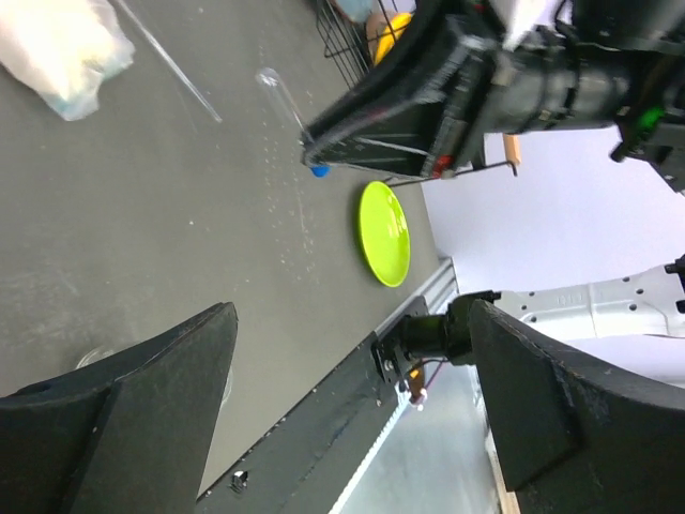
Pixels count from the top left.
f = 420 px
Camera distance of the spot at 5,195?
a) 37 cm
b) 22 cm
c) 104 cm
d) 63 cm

b) 22 cm

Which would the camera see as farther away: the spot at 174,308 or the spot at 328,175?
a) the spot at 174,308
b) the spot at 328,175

b) the spot at 328,175

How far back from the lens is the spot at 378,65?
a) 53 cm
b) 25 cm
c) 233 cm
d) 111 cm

b) 25 cm

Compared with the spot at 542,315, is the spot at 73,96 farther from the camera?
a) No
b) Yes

a) No

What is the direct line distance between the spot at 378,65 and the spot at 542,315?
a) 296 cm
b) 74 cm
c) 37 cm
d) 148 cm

c) 37 cm

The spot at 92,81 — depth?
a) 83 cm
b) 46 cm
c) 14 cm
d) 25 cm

d) 25 cm

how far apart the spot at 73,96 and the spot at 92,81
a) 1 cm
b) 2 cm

b) 2 cm

